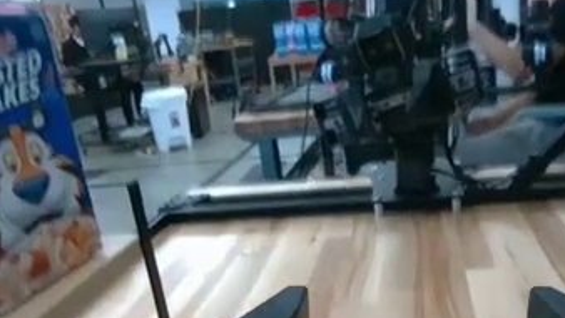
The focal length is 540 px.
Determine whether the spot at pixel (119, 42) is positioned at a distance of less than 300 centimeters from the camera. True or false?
False
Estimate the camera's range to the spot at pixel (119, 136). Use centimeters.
I'd say 603.5 centimeters.
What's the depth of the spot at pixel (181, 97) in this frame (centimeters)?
Depth: 581.3 centimeters.
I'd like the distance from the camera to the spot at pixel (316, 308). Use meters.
Roughly 0.506 meters.
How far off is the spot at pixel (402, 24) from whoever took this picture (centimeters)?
The spot at pixel (402, 24) sits about 56.6 centimeters away.
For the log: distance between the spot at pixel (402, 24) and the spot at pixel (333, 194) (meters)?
approx 0.322 meters
